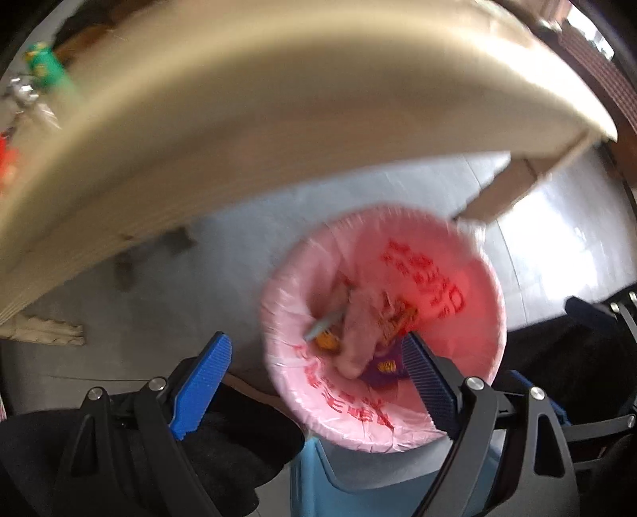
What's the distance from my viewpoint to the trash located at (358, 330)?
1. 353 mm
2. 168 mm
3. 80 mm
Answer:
1
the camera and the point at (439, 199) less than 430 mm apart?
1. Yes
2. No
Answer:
2
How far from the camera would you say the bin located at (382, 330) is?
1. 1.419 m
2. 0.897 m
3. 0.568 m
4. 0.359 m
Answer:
4
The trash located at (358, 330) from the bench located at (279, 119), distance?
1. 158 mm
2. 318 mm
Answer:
2
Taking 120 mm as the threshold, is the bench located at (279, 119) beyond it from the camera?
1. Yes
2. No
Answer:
2
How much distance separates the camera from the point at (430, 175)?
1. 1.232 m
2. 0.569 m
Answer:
2
